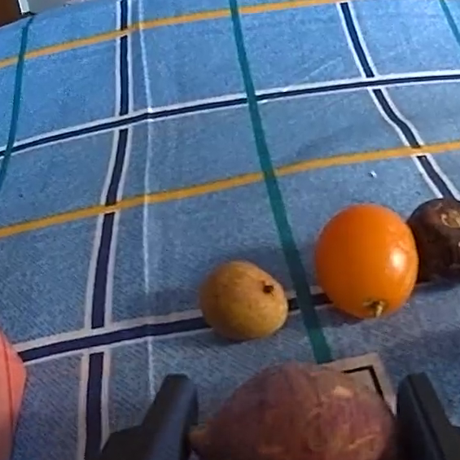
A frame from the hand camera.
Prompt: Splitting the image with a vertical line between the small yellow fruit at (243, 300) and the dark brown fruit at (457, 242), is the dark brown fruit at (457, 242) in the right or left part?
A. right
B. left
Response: A

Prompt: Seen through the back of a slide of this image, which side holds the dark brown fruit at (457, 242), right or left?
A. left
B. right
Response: A

